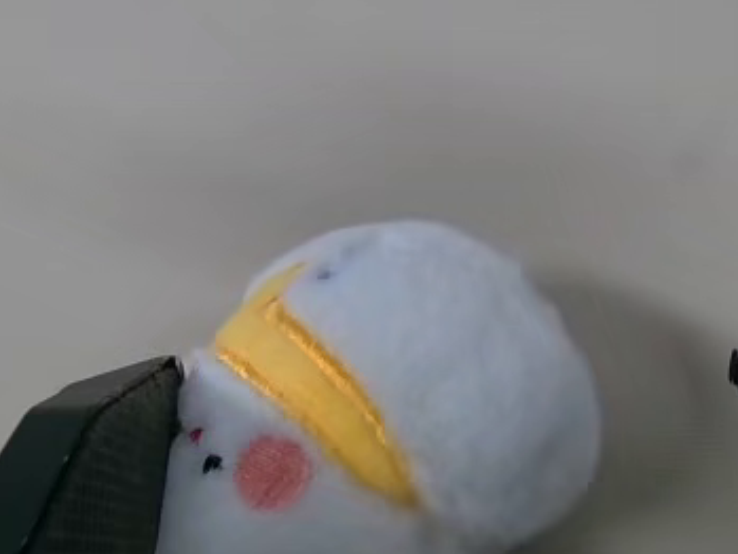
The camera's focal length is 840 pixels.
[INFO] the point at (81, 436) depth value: 7.3 centimetres
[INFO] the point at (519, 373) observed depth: 9.9 centimetres
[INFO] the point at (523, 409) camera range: 9.8 centimetres
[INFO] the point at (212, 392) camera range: 10.0 centimetres
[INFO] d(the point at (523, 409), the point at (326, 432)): 2.3 centimetres
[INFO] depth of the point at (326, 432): 9.4 centimetres
